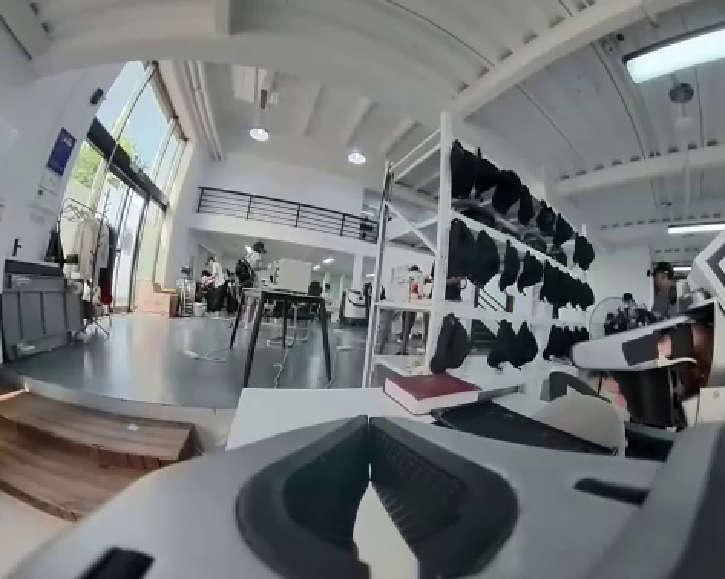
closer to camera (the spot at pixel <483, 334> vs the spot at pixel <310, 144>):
spot at pixel <483, 334>
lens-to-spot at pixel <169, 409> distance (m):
1.0
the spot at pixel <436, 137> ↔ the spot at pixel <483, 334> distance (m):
5.0
